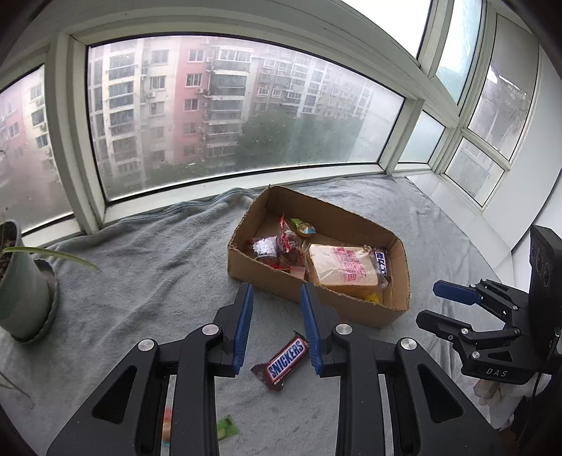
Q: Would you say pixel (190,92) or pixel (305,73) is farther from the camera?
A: pixel (305,73)
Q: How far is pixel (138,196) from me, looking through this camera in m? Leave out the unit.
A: 0.335
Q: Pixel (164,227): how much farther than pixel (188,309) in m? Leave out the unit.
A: 0.081
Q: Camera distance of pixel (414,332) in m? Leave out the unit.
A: 0.275
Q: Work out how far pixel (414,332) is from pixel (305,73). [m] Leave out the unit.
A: 0.514
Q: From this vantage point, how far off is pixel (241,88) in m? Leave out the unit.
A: 0.310
